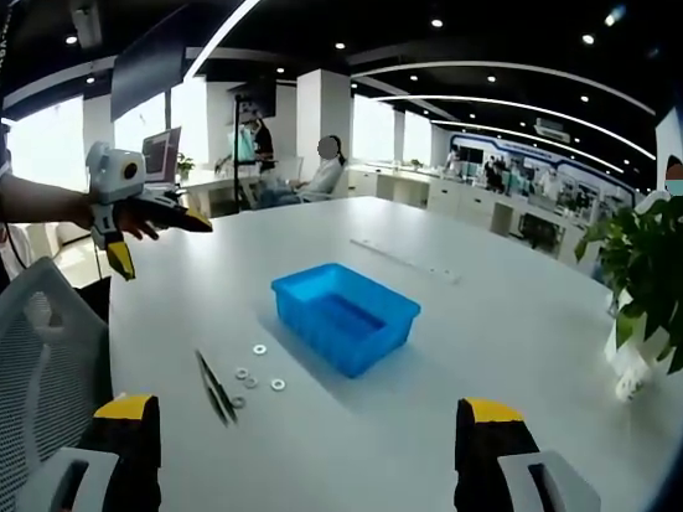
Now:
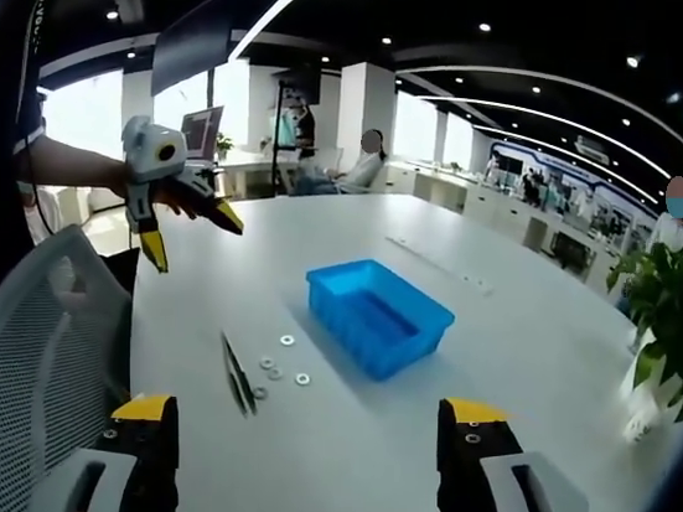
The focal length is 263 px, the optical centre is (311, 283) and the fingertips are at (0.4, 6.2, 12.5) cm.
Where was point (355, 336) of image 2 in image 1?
[325, 338]
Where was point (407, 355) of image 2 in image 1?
[377, 349]
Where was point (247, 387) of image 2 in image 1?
[226, 398]
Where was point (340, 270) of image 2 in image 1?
[305, 276]
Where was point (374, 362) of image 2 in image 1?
[346, 360]
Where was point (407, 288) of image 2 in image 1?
[371, 285]
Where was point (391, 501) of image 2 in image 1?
[377, 492]
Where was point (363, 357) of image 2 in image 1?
[335, 357]
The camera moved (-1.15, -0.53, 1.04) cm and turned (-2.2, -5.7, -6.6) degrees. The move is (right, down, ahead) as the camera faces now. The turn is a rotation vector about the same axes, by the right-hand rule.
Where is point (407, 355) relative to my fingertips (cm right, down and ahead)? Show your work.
In image 1: (377, 349)
Lens distortion: too large to triangulate
Depth by eye ≈ 25.5 cm
Right of the camera ≈ 10.0 cm
Down from the camera ≈ 7.5 cm
Offset = (right, down, depth) − fingertips = (10.0, 7.5, 25.5) − (0.4, 6.2, 12.5) = (9.6, 1.3, 13.0) cm
Between the fingers? no
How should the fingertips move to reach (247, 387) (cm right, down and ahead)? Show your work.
In image 1: (226, 398)
Lens distortion: too large to triangulate
Depth by eye ≈ 24.3 cm
Right of the camera ≈ -6.4 cm
Down from the camera ≈ 10.4 cm
Offset = (right, down, depth) − fingertips = (-6.4, 10.4, 24.3) − (0.4, 6.2, 12.5) = (-6.8, 4.2, 11.8) cm
Between the fingers? no
